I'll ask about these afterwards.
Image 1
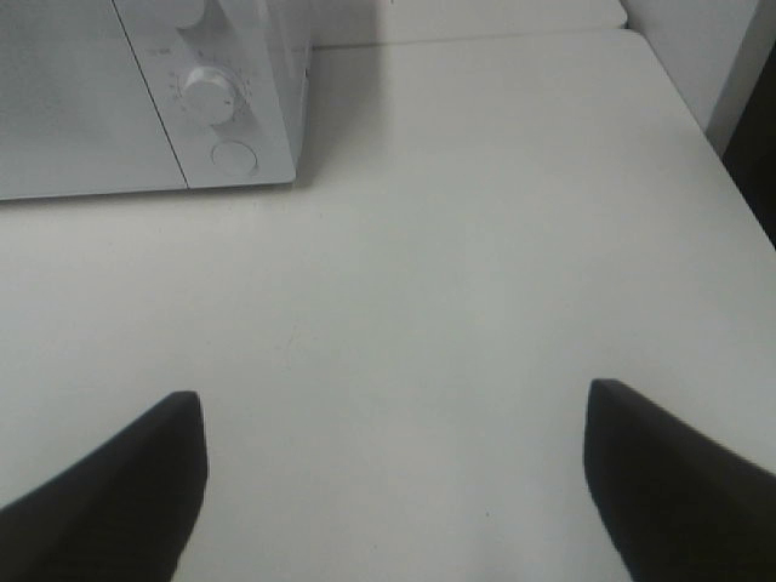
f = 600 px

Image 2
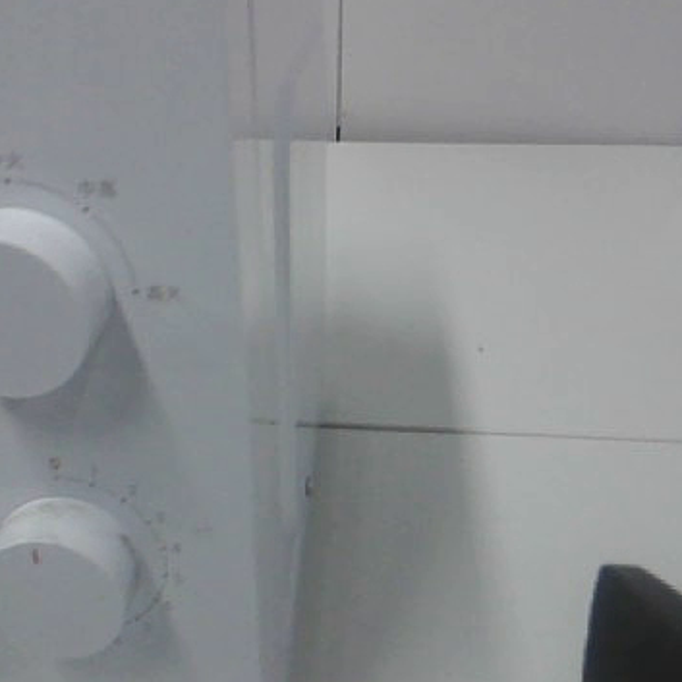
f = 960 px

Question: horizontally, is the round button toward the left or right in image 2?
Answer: left

